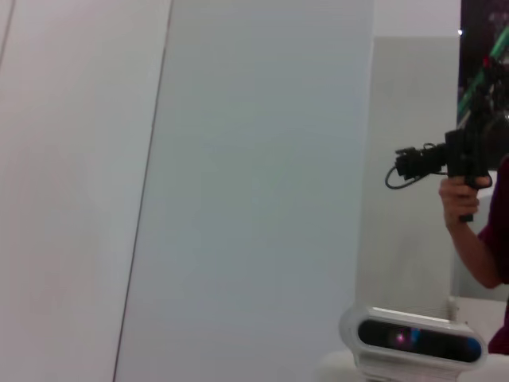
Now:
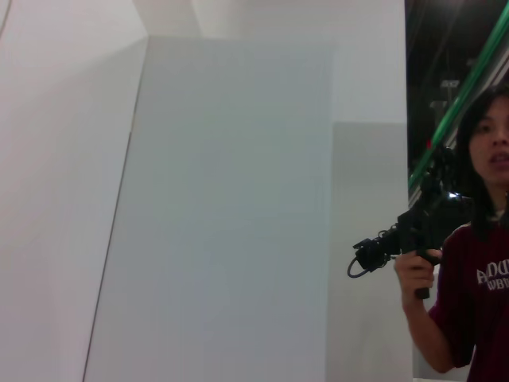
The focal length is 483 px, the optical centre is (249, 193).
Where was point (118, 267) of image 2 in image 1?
[156, 183]
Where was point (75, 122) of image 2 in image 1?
[108, 38]
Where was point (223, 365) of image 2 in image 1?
[255, 276]
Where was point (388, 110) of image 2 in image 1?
[439, 22]
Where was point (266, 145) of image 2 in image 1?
[301, 61]
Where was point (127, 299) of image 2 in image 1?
[165, 214]
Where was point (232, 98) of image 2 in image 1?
[267, 10]
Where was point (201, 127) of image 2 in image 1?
[235, 43]
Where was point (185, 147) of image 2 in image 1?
[219, 64]
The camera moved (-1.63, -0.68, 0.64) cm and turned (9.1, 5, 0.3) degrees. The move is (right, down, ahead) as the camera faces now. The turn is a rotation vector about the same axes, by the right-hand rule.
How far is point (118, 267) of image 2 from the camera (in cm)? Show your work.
In image 1: (156, 183)
Lens distortion: small
Without the rotation = (156, 183) rotated by (-9.1, -5, -0.3) degrees = (110, 261)
Disparity in x = 110 - 118 = -8 px, too small to triangulate
Depth by eye ≈ 87.6 cm
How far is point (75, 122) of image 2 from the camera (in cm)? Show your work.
In image 1: (108, 38)
Lens distortion: small
Without the rotation = (108, 38) rotated by (-9.1, -5, -0.3) degrees = (67, 117)
Disparity in x = 67 - 75 = -8 px, too small to triangulate
Depth by eye ≈ 75.3 cm
